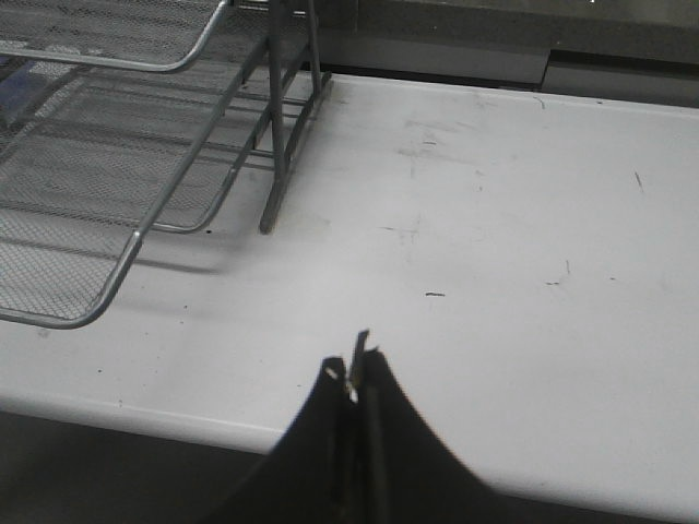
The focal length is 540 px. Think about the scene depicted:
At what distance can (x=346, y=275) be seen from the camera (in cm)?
43.7

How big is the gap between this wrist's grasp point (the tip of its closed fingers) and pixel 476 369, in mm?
279

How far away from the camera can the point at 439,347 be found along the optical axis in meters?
0.388

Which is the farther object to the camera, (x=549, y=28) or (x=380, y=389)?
(x=549, y=28)

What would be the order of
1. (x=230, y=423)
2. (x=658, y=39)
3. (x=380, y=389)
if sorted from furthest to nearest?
(x=658, y=39) → (x=230, y=423) → (x=380, y=389)

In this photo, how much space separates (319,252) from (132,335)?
15.8 centimetres

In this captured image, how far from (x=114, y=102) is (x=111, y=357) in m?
0.316

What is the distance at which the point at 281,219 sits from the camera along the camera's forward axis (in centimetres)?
48.1

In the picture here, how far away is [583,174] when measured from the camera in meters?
0.543

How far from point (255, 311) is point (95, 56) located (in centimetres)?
20.4

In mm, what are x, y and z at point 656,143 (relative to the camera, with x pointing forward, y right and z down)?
(585, 335, -114)

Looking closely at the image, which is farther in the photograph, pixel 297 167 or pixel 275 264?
pixel 297 167

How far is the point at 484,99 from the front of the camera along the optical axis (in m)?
0.641

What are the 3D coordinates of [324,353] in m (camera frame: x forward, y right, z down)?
(0.382, -0.015, 0.074)

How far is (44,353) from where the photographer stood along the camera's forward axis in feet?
1.227

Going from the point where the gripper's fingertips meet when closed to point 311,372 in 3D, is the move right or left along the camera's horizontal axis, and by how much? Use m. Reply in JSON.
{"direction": "left", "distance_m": 0.027}

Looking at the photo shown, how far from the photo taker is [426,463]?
0.073 meters

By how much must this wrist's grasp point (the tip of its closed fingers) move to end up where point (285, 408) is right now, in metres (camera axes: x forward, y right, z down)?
(0.234, -0.042, 0.072)

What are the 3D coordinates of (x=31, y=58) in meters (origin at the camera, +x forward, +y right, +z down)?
(0.353, -0.205, -0.125)

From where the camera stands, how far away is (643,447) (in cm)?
34.0

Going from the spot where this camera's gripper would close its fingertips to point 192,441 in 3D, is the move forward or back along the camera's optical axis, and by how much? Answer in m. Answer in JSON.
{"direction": "forward", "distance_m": 0.223}

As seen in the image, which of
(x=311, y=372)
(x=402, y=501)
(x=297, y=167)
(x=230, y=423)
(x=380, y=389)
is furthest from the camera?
(x=297, y=167)

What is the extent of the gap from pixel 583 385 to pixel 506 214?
17.9 cm

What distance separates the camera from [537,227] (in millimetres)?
484

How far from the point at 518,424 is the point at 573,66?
0.455 meters

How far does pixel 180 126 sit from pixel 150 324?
23.7cm
